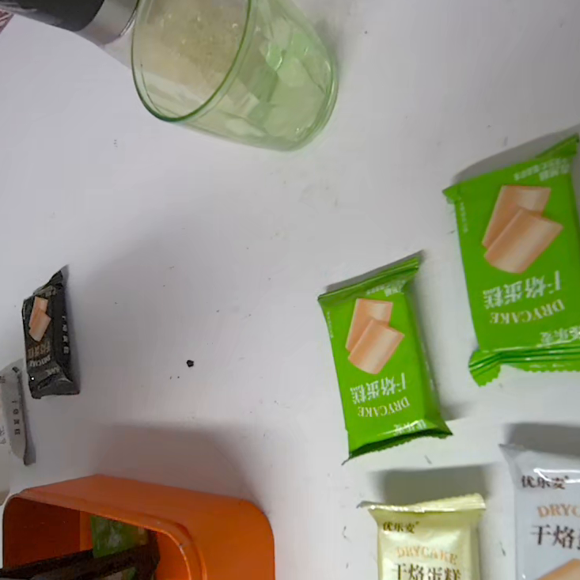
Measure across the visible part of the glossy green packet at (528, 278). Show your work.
Real size: about 7.6 cm
Edges: (508, 167), (546, 371)
Apparent size = sqrt((546 - 508)^2 + (371 - 167)^2) = 208 px
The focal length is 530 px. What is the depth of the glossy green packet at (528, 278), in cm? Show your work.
Distance = focal length * real size / apparent size = 530 * 7.6 / 208 = 19.4 cm
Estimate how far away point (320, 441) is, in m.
0.28
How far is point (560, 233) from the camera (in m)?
0.20
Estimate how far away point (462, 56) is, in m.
0.23
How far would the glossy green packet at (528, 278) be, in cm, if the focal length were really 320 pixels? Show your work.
Distance = focal length * real size / apparent size = 320 * 7.6 / 208 = 11.7 cm
